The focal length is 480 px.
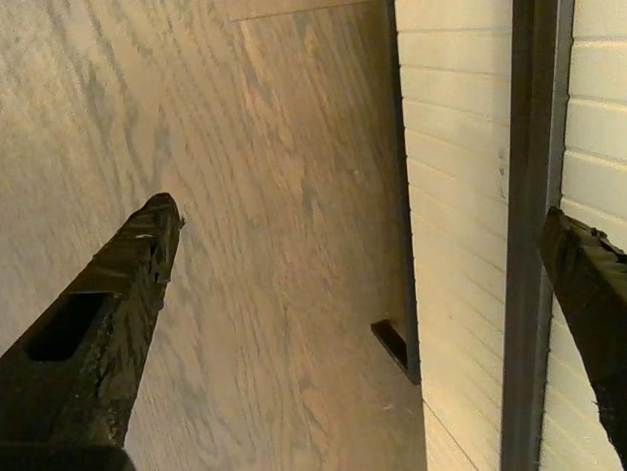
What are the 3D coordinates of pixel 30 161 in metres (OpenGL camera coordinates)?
(-0.228, 0.059, -0.385)

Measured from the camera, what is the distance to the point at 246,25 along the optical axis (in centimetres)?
40.4

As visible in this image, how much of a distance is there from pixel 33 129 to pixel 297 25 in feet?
0.76

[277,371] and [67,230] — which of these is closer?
[67,230]

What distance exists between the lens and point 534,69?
192 mm

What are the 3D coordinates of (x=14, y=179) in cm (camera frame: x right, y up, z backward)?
(-24.1, 4.5, -38.6)

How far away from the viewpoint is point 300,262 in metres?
0.50

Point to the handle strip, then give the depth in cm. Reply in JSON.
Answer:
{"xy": [528, 199], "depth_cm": 21.6}

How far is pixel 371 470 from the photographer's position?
0.64m

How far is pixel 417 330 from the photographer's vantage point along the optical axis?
427mm

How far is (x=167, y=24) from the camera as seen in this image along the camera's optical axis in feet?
1.26

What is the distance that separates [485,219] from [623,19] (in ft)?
0.43

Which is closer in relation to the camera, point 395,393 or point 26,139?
point 26,139

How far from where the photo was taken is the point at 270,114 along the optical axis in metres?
0.44

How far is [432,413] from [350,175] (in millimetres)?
240

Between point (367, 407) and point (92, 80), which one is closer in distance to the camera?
point (92, 80)

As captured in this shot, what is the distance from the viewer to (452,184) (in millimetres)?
301

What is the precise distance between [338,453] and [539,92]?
1.779 ft
